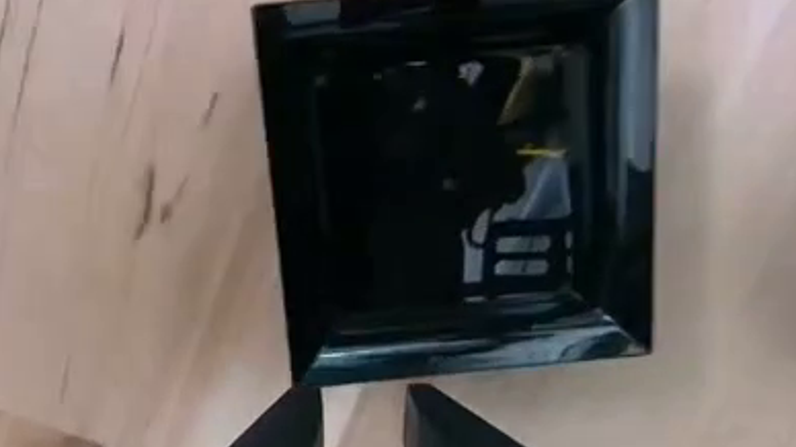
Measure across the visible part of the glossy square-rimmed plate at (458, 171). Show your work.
True size ≈ 6.1 cm
Edges: (272, 197), (652, 159)
Size in pixels = √((652 - 272)² + (197 - 159)²) = 382 px
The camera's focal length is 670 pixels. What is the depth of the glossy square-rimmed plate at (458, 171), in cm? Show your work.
Depth = focal length × true size / size in pixels = 670 × 6.1 / 382 = 10.7 cm
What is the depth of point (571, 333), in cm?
11.3
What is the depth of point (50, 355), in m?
0.131
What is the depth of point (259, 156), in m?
0.122
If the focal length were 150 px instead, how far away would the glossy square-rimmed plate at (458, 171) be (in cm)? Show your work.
Depth = focal length × true size / size in pixels = 150 × 6.1 / 382 = 2.4 cm
